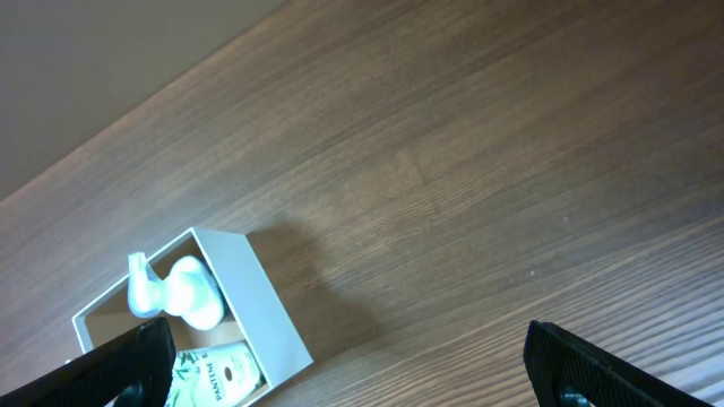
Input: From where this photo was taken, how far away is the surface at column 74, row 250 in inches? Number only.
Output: 22.0
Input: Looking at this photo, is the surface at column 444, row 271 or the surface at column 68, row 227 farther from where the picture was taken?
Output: surface at column 68, row 227
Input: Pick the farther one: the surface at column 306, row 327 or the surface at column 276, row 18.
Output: surface at column 276, row 18
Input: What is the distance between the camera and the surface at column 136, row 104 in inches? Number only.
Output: 22.6
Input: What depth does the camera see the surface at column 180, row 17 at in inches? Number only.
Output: 18.9
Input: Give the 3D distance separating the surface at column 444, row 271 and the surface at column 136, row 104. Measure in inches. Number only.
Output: 20.8
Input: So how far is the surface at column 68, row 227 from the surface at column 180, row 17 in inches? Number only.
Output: 14.6
